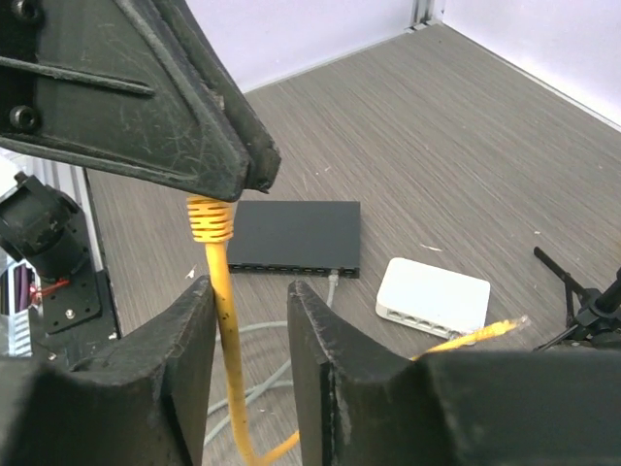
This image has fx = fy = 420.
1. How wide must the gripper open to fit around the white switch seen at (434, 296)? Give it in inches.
2.8
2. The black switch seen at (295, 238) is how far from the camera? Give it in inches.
19.9
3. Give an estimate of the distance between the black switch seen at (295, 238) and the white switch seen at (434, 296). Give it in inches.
6.6
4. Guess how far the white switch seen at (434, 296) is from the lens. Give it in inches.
16.9
